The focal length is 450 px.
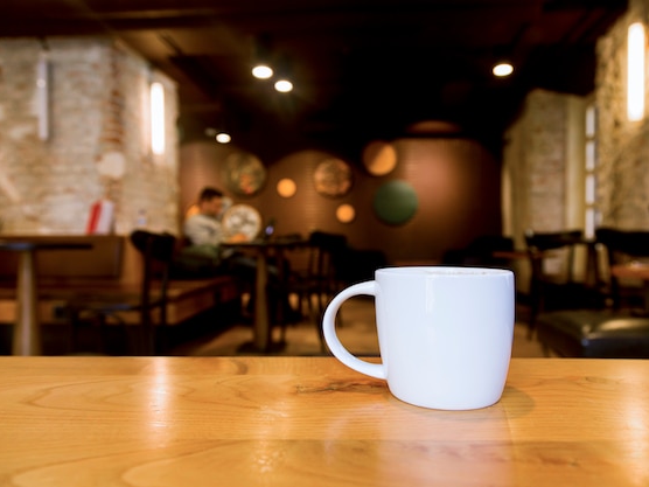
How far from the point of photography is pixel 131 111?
4.68m

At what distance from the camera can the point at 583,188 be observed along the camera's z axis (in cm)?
608

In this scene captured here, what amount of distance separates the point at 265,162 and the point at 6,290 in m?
4.95

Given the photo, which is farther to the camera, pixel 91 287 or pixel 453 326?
pixel 91 287

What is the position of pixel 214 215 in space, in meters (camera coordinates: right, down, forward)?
(-1.14, -0.29, 4.68)

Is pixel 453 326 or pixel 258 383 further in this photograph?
pixel 258 383

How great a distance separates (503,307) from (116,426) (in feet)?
1.06

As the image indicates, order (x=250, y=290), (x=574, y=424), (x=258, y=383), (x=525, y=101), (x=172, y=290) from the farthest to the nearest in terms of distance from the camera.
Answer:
(x=525, y=101)
(x=250, y=290)
(x=172, y=290)
(x=258, y=383)
(x=574, y=424)

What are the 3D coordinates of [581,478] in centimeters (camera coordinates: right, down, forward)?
(16, 14, 27)

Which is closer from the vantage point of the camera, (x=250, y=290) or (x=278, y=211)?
(x=250, y=290)

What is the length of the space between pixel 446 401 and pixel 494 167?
809 cm

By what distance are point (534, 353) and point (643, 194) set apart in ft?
5.38

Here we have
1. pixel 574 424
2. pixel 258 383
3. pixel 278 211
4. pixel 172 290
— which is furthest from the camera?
pixel 278 211

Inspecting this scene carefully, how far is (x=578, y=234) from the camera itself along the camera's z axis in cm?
490

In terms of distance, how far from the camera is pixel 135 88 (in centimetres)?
484

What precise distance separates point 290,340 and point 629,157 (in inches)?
133

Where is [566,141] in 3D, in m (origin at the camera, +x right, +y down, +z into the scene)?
(3.38, -1.42, 6.19)

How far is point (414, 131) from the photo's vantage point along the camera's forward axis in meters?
7.64

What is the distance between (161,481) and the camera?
0.27 meters

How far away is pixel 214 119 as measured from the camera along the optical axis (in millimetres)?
7821

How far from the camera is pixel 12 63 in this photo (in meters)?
4.50

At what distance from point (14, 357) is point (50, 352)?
3.48 meters

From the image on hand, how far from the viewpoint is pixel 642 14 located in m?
3.61
